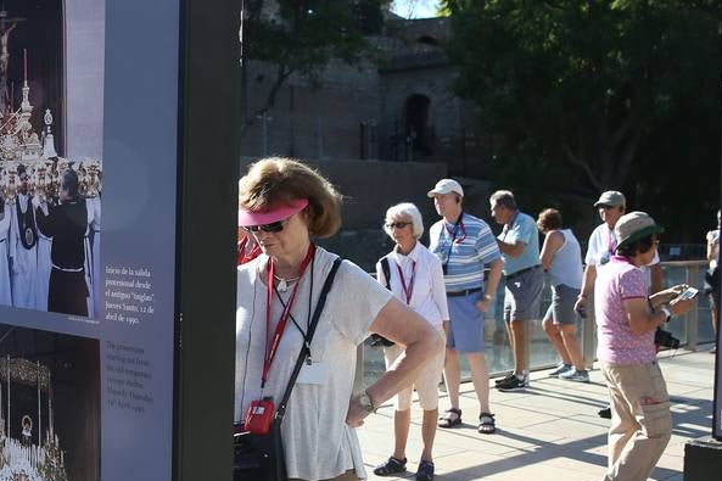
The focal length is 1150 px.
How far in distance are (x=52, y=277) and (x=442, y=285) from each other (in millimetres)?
5224

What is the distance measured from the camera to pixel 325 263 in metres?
3.52

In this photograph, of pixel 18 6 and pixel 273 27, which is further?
pixel 273 27

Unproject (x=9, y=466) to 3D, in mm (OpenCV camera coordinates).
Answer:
(-908, 588, 2884)

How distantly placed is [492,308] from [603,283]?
18.1 feet

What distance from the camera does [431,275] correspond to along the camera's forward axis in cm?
762

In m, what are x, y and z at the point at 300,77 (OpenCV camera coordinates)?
(-2.54, -6.69, 47.74)

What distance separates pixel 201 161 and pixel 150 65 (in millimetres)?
239

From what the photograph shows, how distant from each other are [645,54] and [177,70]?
119 ft

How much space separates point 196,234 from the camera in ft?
8.02

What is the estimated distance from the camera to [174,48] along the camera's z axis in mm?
2417

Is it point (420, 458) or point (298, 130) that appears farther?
point (298, 130)

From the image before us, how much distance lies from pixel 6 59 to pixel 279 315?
115 centimetres

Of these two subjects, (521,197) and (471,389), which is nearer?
(471,389)

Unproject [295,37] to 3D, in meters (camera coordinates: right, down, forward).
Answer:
(-2.44, -7.43, 42.55)

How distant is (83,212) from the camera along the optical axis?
264cm

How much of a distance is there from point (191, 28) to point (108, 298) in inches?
25.1

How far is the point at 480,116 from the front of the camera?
4289 centimetres

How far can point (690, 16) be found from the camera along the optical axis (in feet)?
122

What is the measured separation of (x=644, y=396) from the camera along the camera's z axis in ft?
21.6

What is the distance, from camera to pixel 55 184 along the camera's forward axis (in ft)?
8.89

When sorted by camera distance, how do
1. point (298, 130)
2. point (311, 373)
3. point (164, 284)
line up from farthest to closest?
point (298, 130) → point (311, 373) → point (164, 284)

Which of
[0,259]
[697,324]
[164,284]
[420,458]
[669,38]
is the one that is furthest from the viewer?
[669,38]
